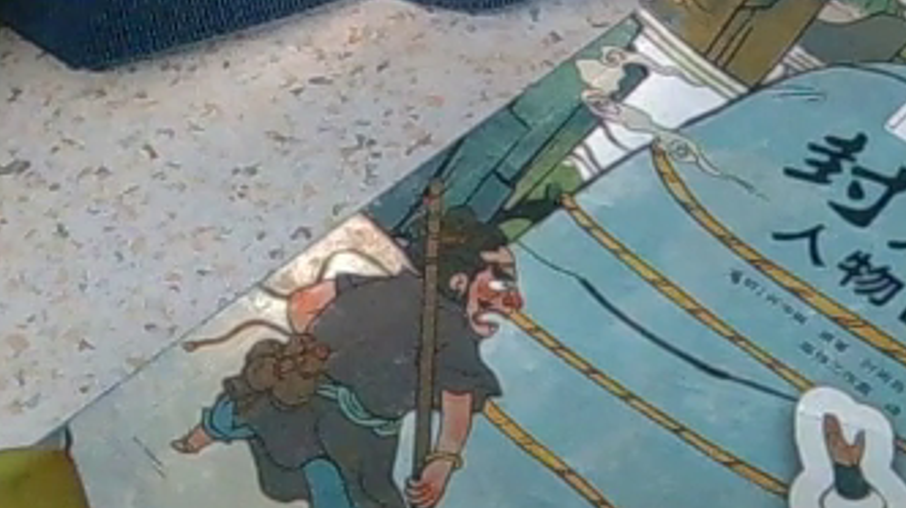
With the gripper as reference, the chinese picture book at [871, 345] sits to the right.
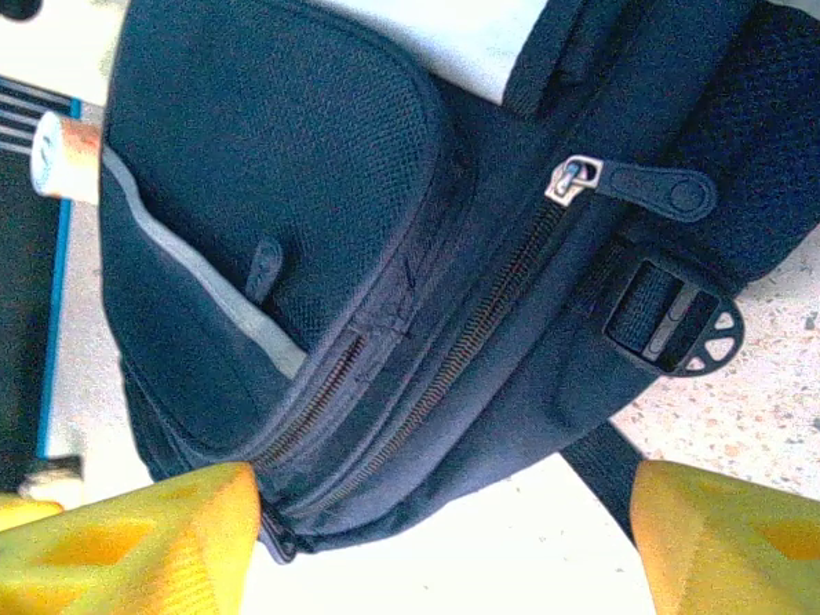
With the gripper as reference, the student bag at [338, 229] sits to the left.
